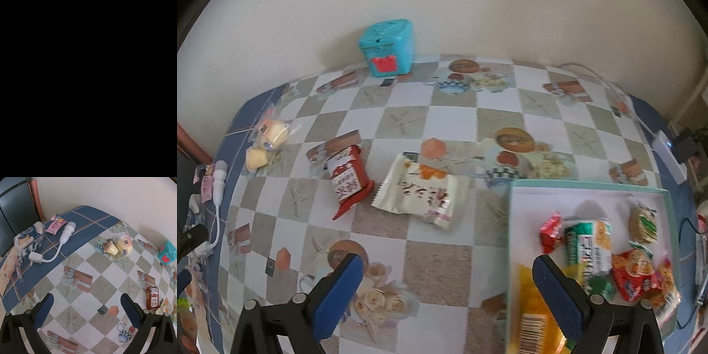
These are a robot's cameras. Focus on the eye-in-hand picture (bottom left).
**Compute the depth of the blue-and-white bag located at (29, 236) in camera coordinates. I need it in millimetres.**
268 millimeters

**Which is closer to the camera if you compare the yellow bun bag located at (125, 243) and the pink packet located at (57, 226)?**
the yellow bun bag

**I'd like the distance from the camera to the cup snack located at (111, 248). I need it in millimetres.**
253 millimeters

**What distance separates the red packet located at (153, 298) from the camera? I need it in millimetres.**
188 millimeters

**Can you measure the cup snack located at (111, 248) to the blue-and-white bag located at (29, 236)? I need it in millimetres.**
325 millimeters

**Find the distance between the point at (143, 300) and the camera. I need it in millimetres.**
208 millimeters

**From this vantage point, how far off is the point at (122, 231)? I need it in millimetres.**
348 millimeters

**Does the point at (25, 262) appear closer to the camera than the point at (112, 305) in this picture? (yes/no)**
no

